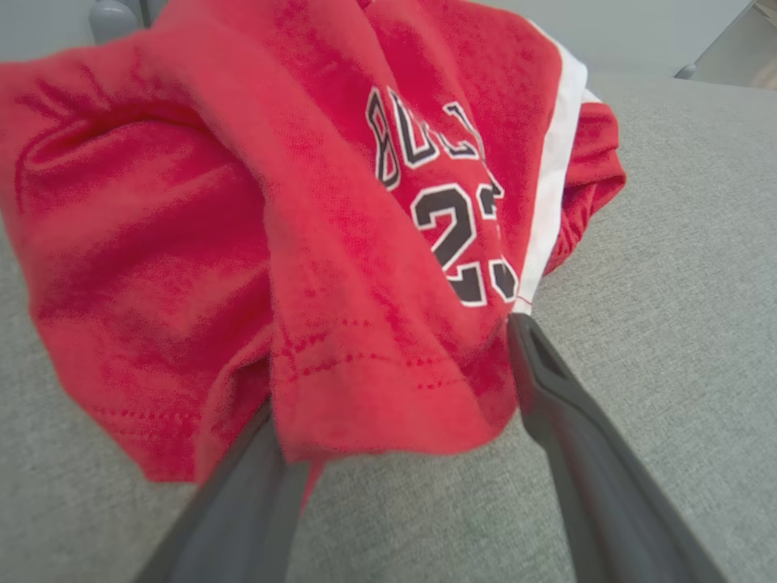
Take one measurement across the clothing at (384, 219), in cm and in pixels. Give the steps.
Physical span ≈ 20.0 cm
Edge pixels: (18, 258), (612, 196)
Apparent span = √((612 - 18)² + (258 - 196)²) = 597 px
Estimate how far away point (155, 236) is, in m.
0.10
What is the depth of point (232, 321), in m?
0.10
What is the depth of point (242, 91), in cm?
9.3
